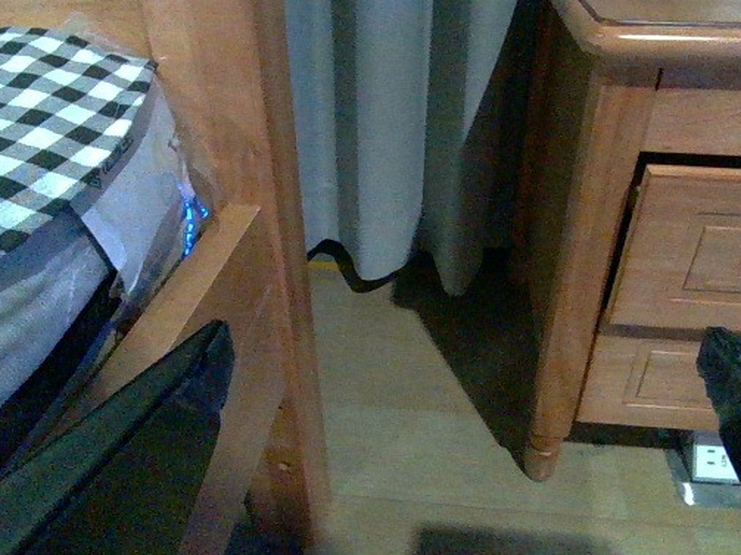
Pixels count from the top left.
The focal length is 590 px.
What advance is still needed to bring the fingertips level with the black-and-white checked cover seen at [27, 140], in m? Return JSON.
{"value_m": 0.146}

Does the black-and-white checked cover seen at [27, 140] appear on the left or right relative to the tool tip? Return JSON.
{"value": "left"}

